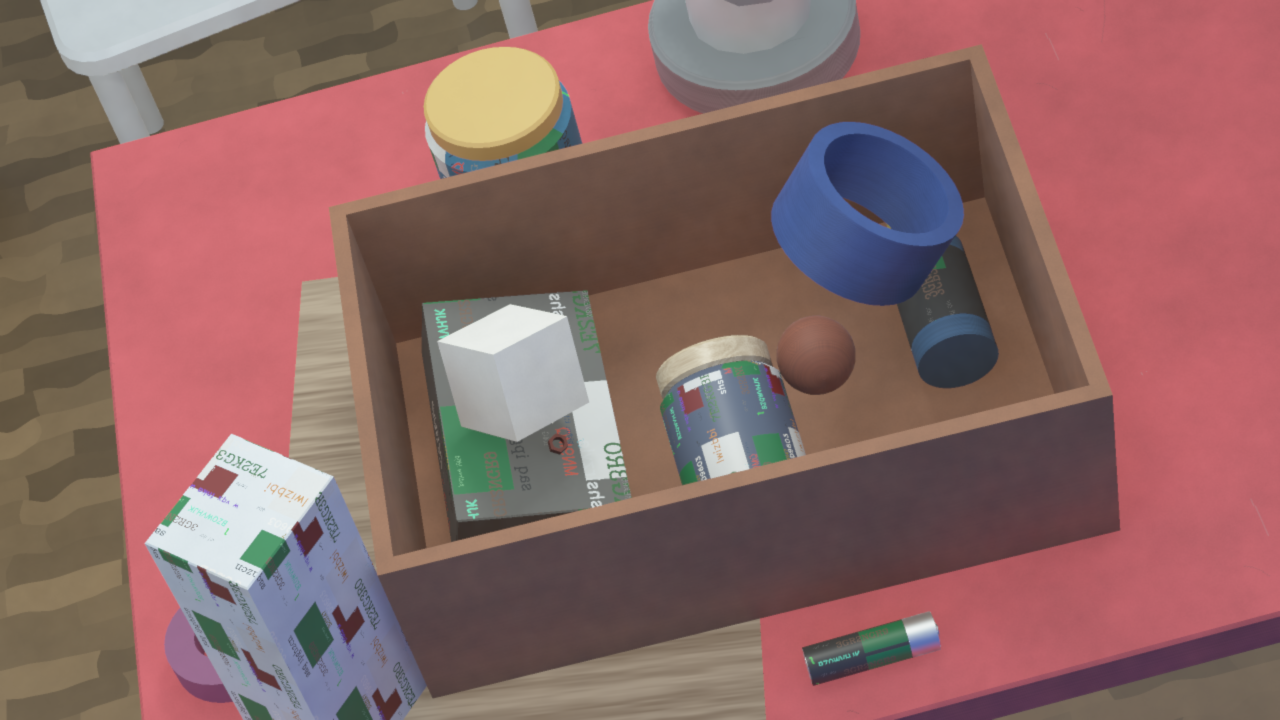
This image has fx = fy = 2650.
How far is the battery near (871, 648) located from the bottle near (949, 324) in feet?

The distance from the battery near (871, 648) to the bottle near (949, 324) is 0.6 ft.

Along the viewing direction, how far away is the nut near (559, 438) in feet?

The distance between the camera and the nut near (559, 438) comes out to 4.8 ft.

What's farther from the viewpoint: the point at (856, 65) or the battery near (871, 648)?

Given the point at (856, 65) and the battery near (871, 648), the farther one from the lens is the point at (856, 65).

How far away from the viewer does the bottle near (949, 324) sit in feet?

The camera is separated from the bottle near (949, 324) by 4.8 ft.

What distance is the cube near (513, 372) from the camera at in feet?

The distance between the camera and the cube near (513, 372) comes out to 4.6 ft.

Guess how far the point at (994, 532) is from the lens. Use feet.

The z-distance from the camera to the point at (994, 532) is 4.6 ft.

